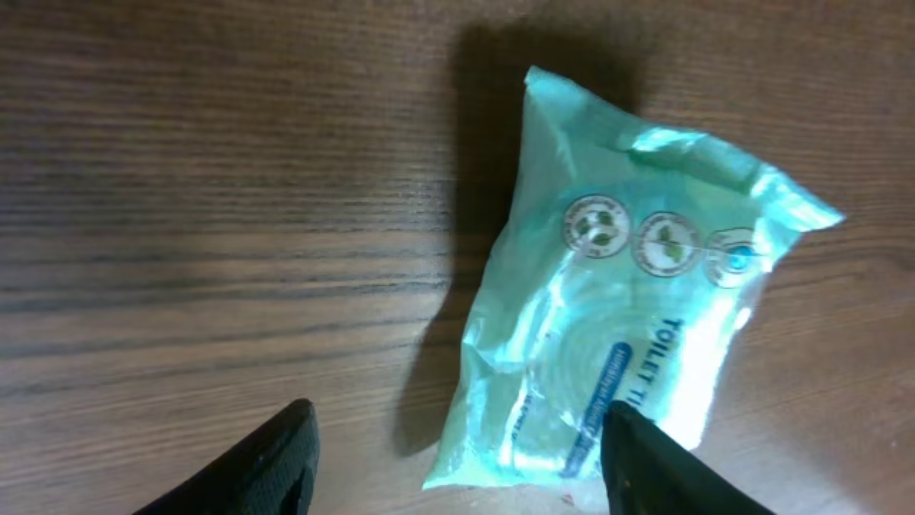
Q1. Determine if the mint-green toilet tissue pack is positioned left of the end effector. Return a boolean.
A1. false

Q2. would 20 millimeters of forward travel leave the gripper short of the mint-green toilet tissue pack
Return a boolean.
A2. true

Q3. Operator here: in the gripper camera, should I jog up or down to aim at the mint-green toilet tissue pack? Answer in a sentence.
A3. The answer is up.

